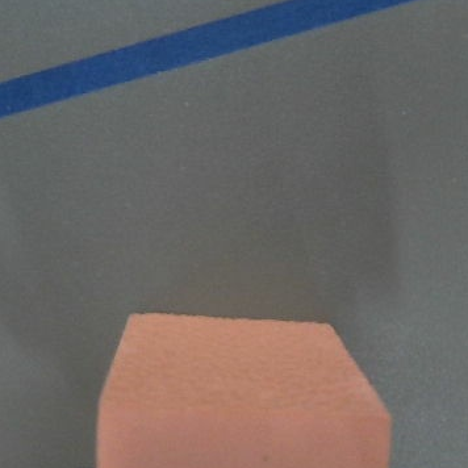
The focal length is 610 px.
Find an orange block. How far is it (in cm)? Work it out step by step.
Location: (212, 400)
Edge pixels: (100, 398), (379, 398)
Span in pixels = 379 − 100 = 279 px
Real span ≈ 5.8 cm
Depth = focal length × real span ÷ span in pixels = 610 × 5.8 ÷ 279 = 12.7 cm
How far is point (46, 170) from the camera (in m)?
0.185
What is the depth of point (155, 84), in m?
0.182
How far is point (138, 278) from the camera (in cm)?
18.7
